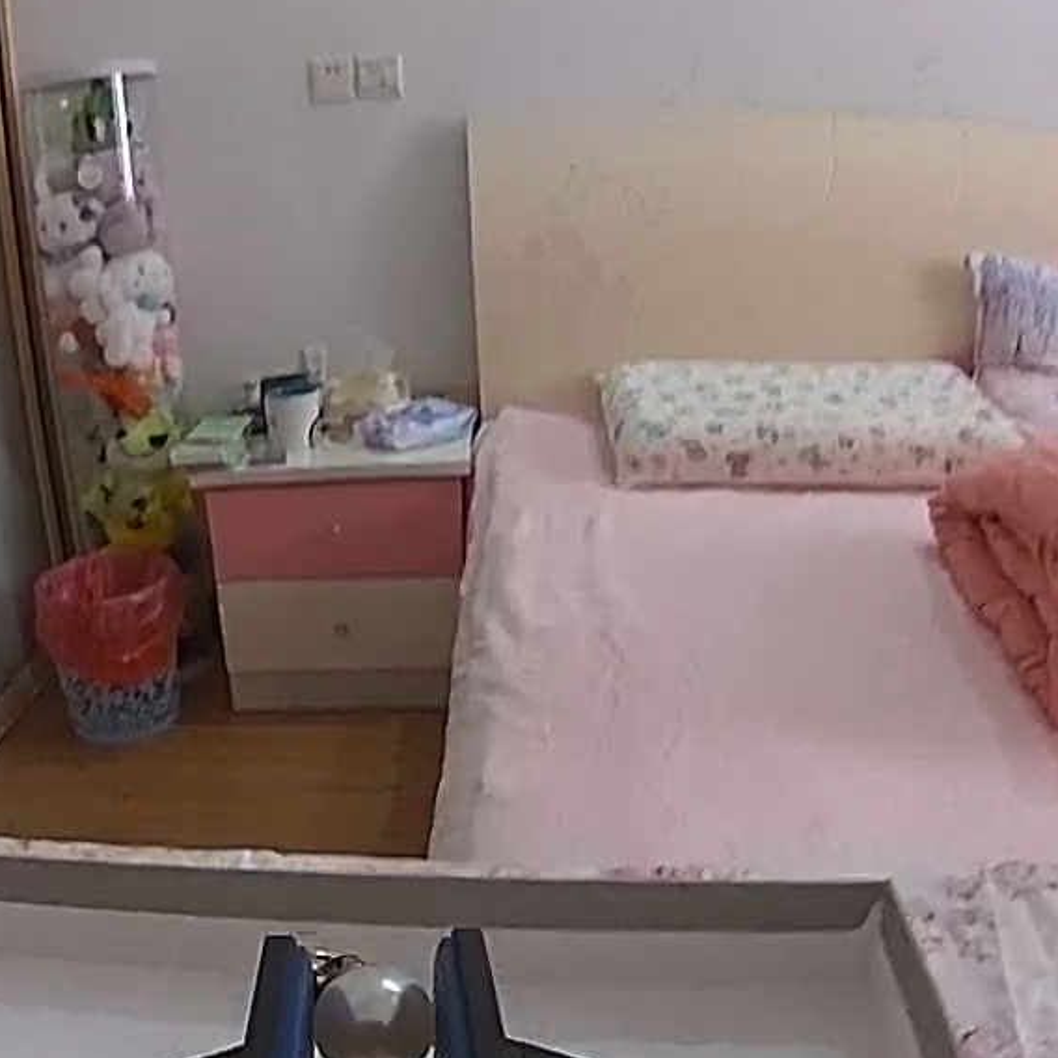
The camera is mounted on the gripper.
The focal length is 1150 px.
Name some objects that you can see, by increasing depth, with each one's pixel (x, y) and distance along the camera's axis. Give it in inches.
1. floral pillow: [667, 423]; 64.4 in
2. pink nightstand: [336, 578]; 75.7 in

